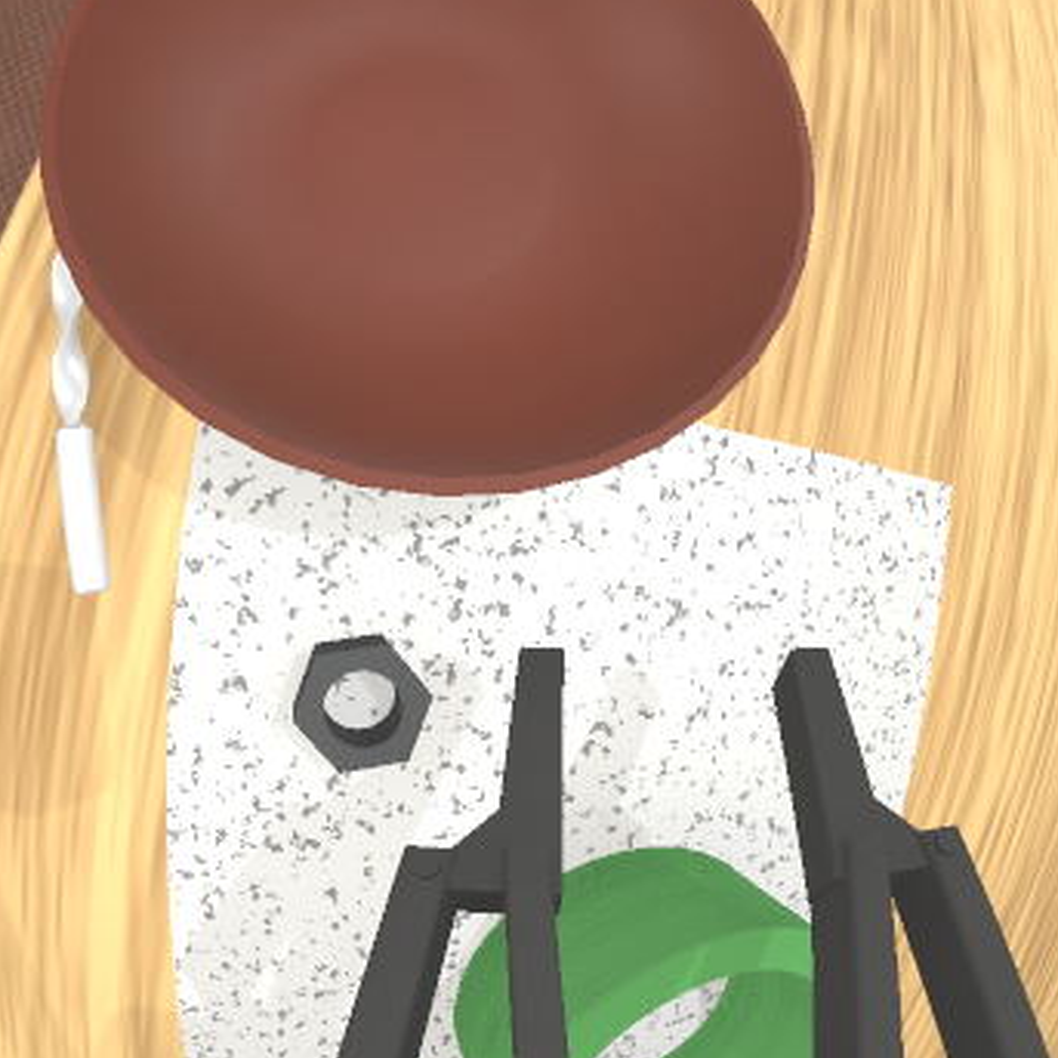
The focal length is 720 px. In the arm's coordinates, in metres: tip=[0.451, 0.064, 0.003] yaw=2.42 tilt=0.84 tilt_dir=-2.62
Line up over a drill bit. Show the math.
Drill bit: at (75, 445)
Going straight down, the gripper lands at: (593, 637)
Offset right in the image ≈ -0.118 m
Offset up in the image ≈ 0.040 m
Image right, in the arm's axes = (cos(yaw), sin(yaw)) = (cos(2.42), sin(2.42)) = (-0.751, 0.661)
Image up, in the arm's axes = (-sin(yaw), cos(yaw)) = (-0.661, -0.751)
Move = offset right · image right + offset up · image up = -0.118 · (-0.751, 0.661) + 0.040 · (-0.661, -0.751) = (0.062, -0.108) m
Goal = tip + move = (0.451, 0.064) + (0.062, -0.108) = (0.513, -0.044) m
Distance to move = √(0.062² + (-0.108)²) = 0.125 m
Lined up before moving (within 0.02 m)? 0.125 ≥ 0.02, so no
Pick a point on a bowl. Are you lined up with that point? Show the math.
Bowl: at (427, 161)
Going straight down, the gripper lands at: (593, 637)
Offset right in the image ≈ -0.046 m
Offset up in the image ≈ 0.110 m
Image right, in the arm's axes = (cos(yaw), sin(yaw)) = (cos(2.42), sin(2.42)) = (-0.751, 0.661)
Image up, in the arm's axes = (-sin(yaw), cos(yaw)) = (-0.661, -0.751)
Move = offset right · image right + offset up · image up = -0.046 · (-0.751, 0.661) + 0.110 · (-0.661, -0.751) = (-0.038, -0.113) m
Goal = tip + move = (0.451, 0.064) + (-0.038, -0.113) = (0.413, -0.049) m
Distance to move = √((-0.038)² + (-0.113)²) = 0.119 m
Lined up (within 0.02 m)? 0.119 ≥ 0.02, so no
